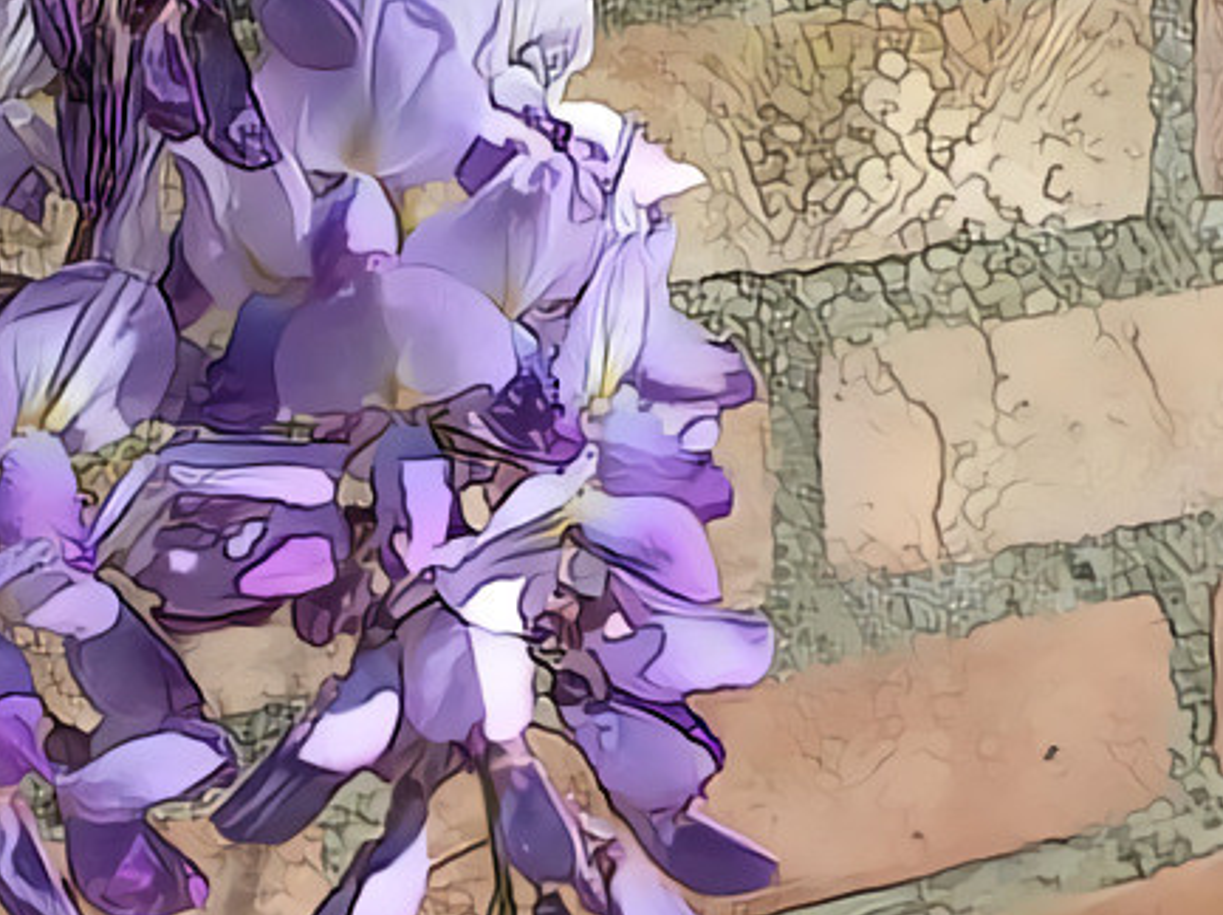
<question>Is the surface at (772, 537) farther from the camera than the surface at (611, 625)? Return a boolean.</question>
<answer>True</answer>
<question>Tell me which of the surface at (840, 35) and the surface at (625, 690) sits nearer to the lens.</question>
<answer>The surface at (625, 690)</answer>
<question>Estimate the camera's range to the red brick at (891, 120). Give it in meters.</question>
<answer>About 0.907 m</answer>
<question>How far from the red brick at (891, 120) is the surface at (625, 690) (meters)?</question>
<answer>About 0.270 m</answer>
